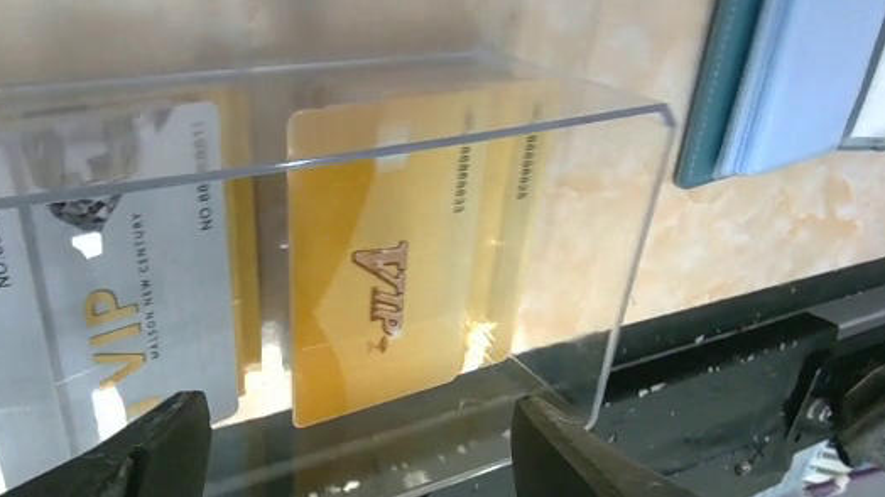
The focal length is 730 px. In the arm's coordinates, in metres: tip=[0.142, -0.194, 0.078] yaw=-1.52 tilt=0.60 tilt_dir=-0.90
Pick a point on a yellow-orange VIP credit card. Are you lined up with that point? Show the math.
Yellow-orange VIP credit card: at (385, 210)
Spot straight below the gripper: (250, 298)
Gap right in the image ≈ 0.029 m
Gap up in the image ≈ 0.025 m
Image right, in the arm's axes = (cos(yaw), sin(yaw)) = (cos(-1.52), sin(-1.52)) = (0.051, -0.999)
Image up, in the arm's axes = (-sin(yaw), cos(yaw)) = (0.999, 0.051)
Move = gap right · image right + gap up · image up = 0.029 · (0.051, -0.999) + 0.025 · (0.999, 0.051) = (0.026, -0.028) m
Target = tip + move = (0.142, -0.194) + (0.026, -0.028) = (0.168, -0.222) m
Distance to move = √(0.026² + (-0.028)²) = 0.038 m
Lined up (within 0.02 m)? 0.038 ≥ 0.02, so no
